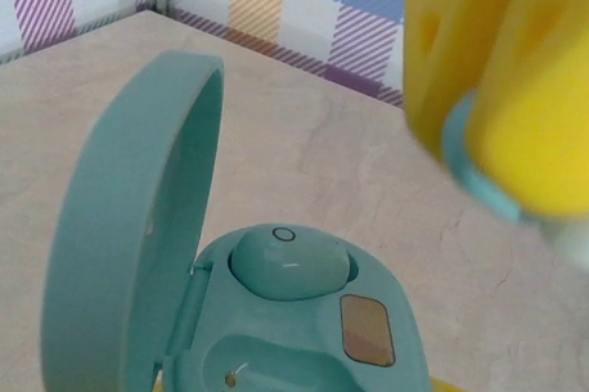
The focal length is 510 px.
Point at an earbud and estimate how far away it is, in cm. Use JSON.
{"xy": [283, 264], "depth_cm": 8.4}
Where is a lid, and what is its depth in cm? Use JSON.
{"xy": [126, 242], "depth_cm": 5.1}
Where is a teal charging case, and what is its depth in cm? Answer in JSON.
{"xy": [280, 334], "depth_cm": 7.8}
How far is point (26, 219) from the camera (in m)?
0.410
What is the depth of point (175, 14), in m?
0.820
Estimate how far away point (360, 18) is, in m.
0.702
